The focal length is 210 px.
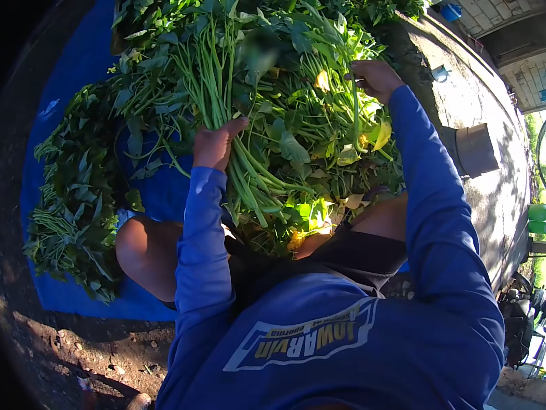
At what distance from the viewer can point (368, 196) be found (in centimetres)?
79.9

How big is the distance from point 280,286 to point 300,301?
0.158 ft

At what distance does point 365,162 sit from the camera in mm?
707

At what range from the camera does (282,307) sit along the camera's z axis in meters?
0.303

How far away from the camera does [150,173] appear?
69.6 centimetres

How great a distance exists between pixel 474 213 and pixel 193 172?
4.121ft

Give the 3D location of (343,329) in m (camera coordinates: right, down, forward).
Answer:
(0.085, 0.157, 0.220)

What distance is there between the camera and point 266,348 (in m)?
0.233

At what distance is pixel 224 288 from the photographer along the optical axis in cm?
33.5

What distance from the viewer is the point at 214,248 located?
1.066ft

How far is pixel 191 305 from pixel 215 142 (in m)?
0.265

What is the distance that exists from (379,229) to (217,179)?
382 millimetres

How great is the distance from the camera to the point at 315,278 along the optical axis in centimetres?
35.6

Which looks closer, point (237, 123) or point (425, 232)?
point (425, 232)

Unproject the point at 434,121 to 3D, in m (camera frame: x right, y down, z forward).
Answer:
(0.710, -0.388, 0.681)

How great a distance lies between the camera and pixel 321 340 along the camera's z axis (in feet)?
0.720

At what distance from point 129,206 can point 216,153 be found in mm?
618

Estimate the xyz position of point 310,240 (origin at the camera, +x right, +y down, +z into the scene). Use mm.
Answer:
(127, 122, 703)

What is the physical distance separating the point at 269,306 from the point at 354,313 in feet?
0.430
